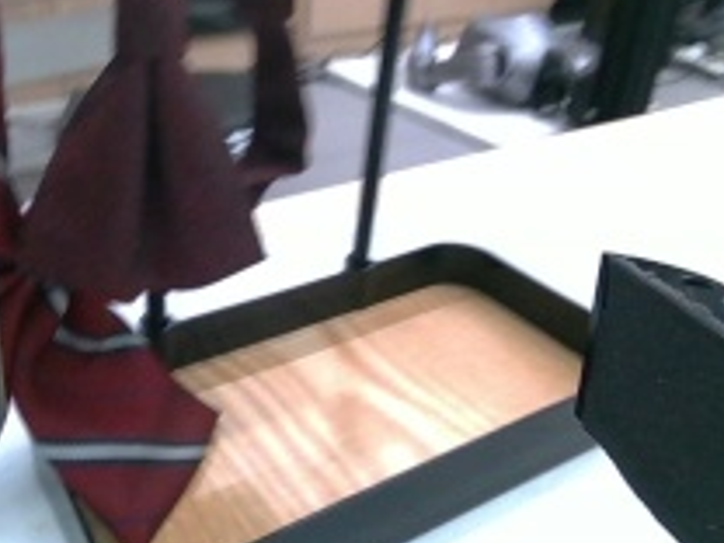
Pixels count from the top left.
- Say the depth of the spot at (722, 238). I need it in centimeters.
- 42.8 centimeters
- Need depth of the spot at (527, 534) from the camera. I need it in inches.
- 9.4 inches
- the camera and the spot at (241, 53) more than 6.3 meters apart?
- no
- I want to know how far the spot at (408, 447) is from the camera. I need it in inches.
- 9.9 inches
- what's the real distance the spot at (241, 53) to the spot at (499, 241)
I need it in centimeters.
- 249.8 centimeters
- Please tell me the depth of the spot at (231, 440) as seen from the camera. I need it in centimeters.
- 24.2 centimeters
